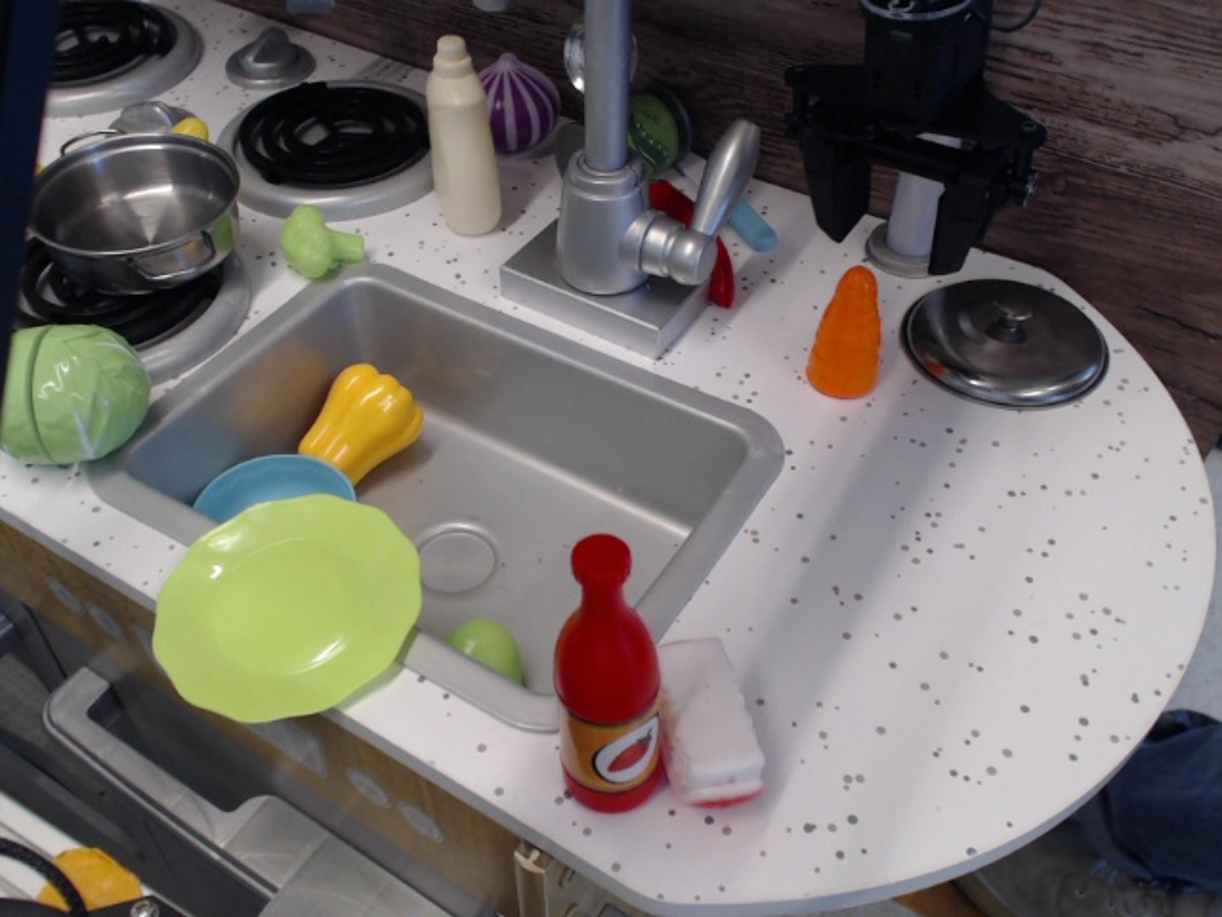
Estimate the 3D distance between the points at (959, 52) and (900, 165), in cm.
4.8
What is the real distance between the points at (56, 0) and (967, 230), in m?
0.36
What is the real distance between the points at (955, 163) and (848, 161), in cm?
4.9
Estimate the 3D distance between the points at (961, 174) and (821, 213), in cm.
6.9
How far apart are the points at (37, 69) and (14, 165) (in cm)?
1.2
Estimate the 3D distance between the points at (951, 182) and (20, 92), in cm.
35.1
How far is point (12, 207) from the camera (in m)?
0.15
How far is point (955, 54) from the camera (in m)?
0.41
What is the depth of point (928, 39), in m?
0.40
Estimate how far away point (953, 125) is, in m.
0.42
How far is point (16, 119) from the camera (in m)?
0.14
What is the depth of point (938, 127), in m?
0.42
